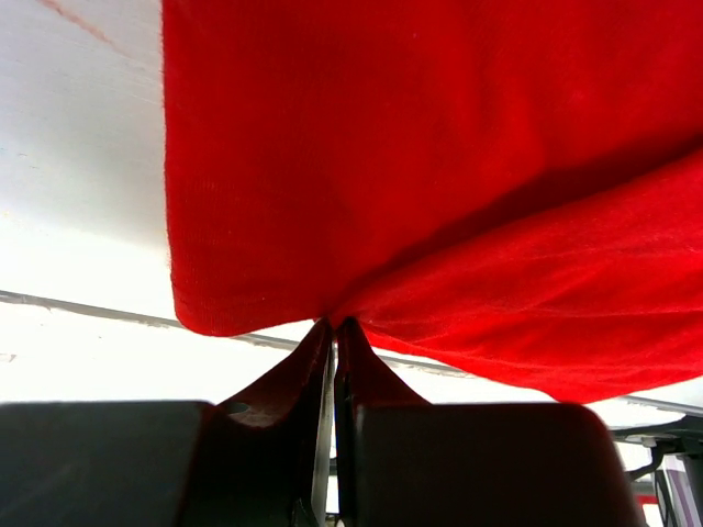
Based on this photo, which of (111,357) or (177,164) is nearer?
(177,164)

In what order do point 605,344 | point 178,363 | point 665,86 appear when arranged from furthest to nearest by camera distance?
1. point 178,363
2. point 605,344
3. point 665,86

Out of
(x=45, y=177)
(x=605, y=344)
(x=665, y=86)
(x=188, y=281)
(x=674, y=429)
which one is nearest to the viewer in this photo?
(x=665, y=86)

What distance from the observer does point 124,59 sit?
0.061 metres

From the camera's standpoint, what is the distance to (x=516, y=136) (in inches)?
2.91

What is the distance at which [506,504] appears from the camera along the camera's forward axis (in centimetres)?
2.9

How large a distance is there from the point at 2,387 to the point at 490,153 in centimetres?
37.1

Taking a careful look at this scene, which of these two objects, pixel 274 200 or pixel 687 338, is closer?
pixel 274 200

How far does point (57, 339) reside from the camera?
0.194 meters

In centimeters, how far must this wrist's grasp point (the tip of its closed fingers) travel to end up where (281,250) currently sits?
5.2

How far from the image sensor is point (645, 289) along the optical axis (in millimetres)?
109

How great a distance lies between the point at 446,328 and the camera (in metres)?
0.133

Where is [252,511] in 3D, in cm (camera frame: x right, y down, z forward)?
(-1.3, 3.1, 5.5)

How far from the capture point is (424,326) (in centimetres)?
12.9

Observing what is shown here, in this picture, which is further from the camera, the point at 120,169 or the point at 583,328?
the point at 583,328

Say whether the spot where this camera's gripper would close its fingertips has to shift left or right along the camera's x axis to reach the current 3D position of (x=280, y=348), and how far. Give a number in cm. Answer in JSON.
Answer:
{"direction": "left", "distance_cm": 2.6}

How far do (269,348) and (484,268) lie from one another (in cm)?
11.4

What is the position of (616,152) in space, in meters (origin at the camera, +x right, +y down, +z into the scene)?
(0.047, -0.020, 0.076)

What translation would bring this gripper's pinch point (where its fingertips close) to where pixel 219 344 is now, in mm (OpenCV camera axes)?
(-53, 14, 37)

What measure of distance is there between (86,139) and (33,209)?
36 mm

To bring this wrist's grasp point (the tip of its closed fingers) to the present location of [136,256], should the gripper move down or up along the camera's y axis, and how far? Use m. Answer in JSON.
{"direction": "up", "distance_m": 0.022}

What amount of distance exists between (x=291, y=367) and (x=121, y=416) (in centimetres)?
6.5

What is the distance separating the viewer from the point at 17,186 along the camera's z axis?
3.58 inches

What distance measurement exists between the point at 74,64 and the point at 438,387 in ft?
0.685

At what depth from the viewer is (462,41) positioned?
60 mm

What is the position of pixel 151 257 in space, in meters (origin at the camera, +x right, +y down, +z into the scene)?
(-0.055, -0.003, 0.118)
